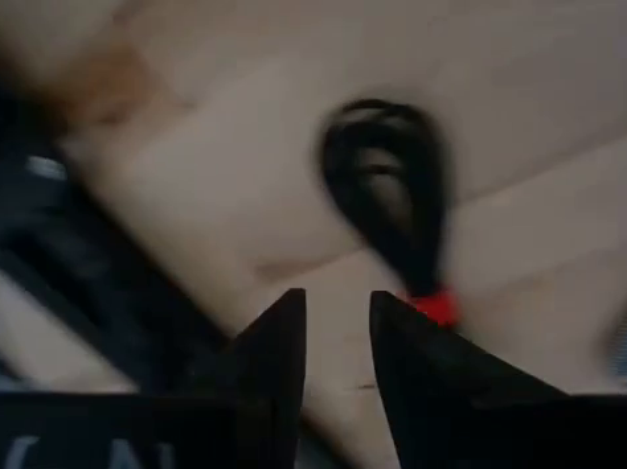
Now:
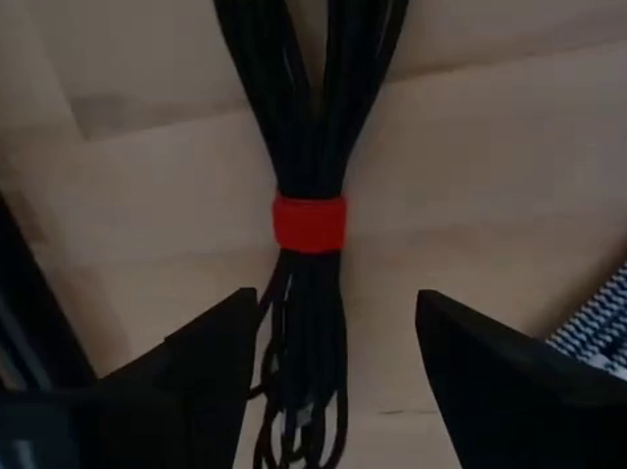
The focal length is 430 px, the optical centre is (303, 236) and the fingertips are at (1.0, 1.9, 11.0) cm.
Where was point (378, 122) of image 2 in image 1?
[458, 234]
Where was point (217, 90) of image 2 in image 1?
[339, 241]
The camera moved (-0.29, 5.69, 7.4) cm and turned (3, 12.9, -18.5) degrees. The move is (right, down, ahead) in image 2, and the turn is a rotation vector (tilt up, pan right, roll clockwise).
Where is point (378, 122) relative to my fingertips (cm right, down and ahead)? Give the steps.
Match in image 1: (458, 234)
Lens distortion: small
Without the rotation = (458, 234) rotated by (-3, -12.9, 18.5) degrees = (347, 288)
Shift in y = 288 - 122 = 166 px
Pixels from centre = 288 - 236 = 52 px
Depth = (focal length · move down - pixels from centre · move ahead) / shift = (430 · 5.69 - 52 · 7.4) / 166 = (2446.7 - 384.8) / 166 = 2061.9 / 166 = 12.4 cm
Right of the camera = (x - centre x) · depth / focal length = (378 - 303) · 12.4 / 430 = 2.2 cm
Down from the camera = (y - centre y) · depth / focal length = (122 - 236) · 12.4 / 430 = -3.3 cm
Offset = (right, down, depth) - fingertips = (2.2, -3.3, 12.4) - (1.0, 1.9, 11.0) = (1.2, -5.2, 1.4) cm
Between the fingers? no
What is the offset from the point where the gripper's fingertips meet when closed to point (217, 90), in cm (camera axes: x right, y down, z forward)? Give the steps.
Match in image 1: (339, 241)
Lens distortion: small
Without the rotation = (339, 241) rotated by (-3, -12.9, 18.5) degrees = (236, 259)
Shift in y = 259 - 90 = 169 px
Pixels from centre = 259 - 236 = 23 px
Depth = (focal length · move down - pixels from centre · move ahead) / shift = (430 · 5.69 - 23 · 7.4) / 169 = (2446.7 - 170.2) / 169 = 2276.5 / 169 = 13.5 cm
Right of the camera = (x - centre x) · depth / focal length = (217 - 303) · 13.5 / 430 = -2.7 cm
Down from the camera = (y - centre y) · depth / focal length = (90 - 236) · 13.5 / 430 = -4.6 cm
Offset = (right, down, depth) - fingertips = (-2.7, -4.6, 13.5) - (1.0, 1.9, 11.0) = (-3.7, -6.5, 2.5) cm
Between the fingers? no
